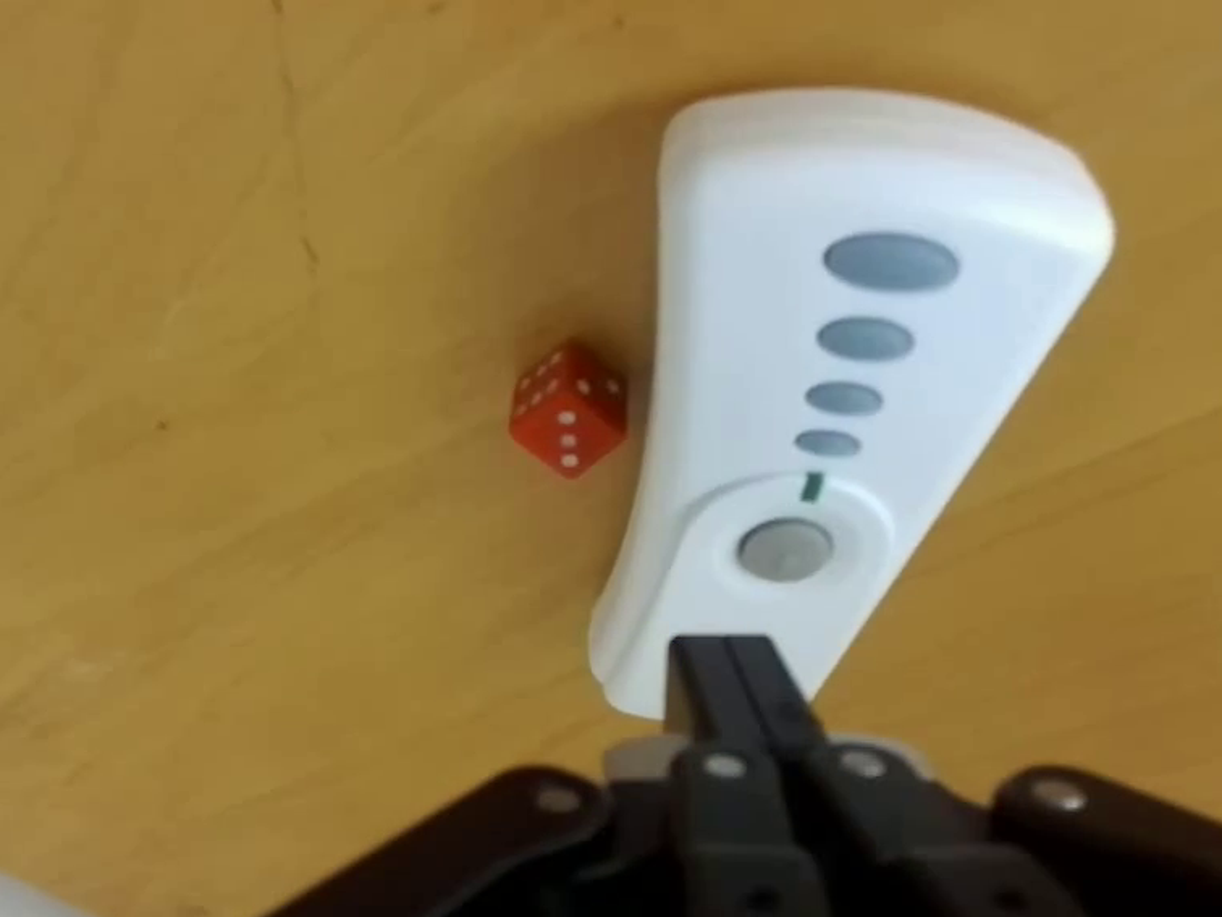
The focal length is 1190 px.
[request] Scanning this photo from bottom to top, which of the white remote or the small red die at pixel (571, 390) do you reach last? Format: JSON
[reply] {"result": "the white remote"}
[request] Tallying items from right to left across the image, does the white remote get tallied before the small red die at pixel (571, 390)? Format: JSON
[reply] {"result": "yes"}
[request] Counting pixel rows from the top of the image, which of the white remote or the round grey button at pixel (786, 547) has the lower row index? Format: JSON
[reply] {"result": "the white remote"}
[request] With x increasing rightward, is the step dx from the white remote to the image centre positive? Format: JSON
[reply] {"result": "no"}
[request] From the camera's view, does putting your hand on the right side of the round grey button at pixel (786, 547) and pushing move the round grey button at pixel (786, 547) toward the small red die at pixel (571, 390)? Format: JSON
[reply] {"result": "yes"}
